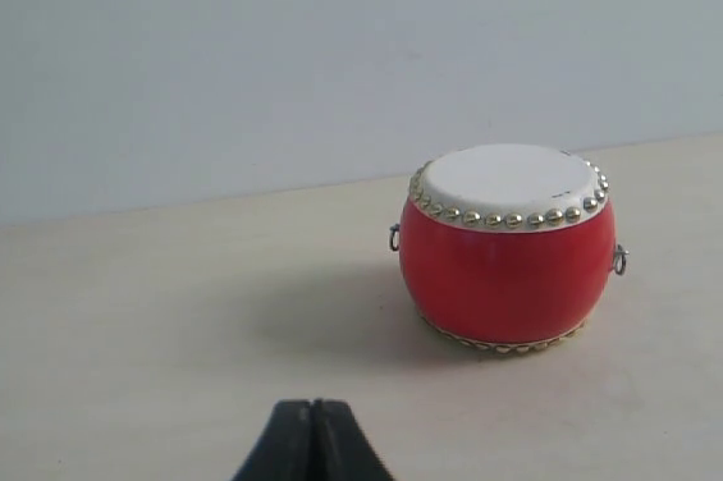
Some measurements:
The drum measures 133 mm across.
